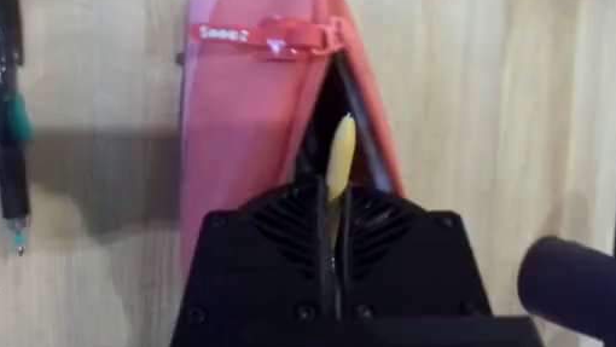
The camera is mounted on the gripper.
distance camera pixel <466, 7>
Give it in cm. Number only. Answer: 33.2
please estimate depth for the yellow pen at <337, 165>
Give it in cm. Number only. Answer: 18.2
Does pixel <603, 74> appear deeper in the image than pixel <75, 197>? (Y/N) Answer: Y
how far away is the yellow pen at <337, 165> from pixel <109, 107>
Give it in cm. Number only. Answer: 13.6
What is the direct line distance between pixel <603, 74> and pixel <75, 197>? Give it in cm. Number only. Answer: 45.4
Please compute the straight-line distance between pixel <309, 7> and pixel <284, 302>. Give it in cm. Number only. Answer: 12.3
